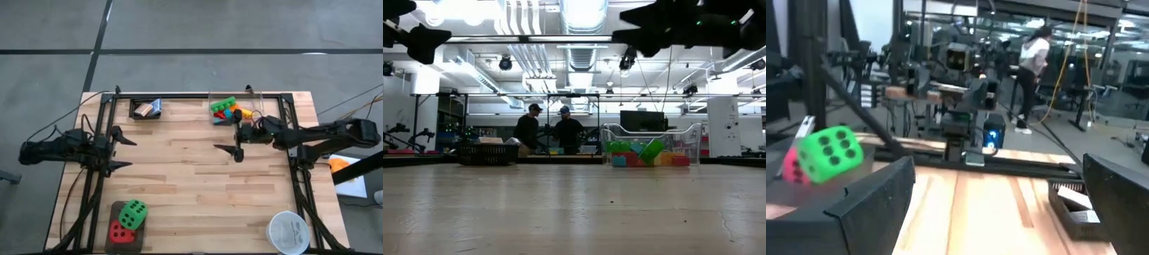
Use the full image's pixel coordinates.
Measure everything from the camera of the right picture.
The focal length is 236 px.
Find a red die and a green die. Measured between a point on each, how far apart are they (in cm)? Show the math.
Red die: at (792, 168), depth ≈ 42.0 cm
Green die: at (831, 153), depth ≈ 39.4 cm
Difference across the image ≈ 9.2 cm
Depth difference = 42.0 - 39.4 = 2.6 cm
Straight-line distance = √(difference across the image² + depth difference²) = √(9.2² + 2.6²) = 9.6 cm
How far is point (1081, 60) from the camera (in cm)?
444.6
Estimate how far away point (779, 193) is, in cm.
40.6
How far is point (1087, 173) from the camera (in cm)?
10.2
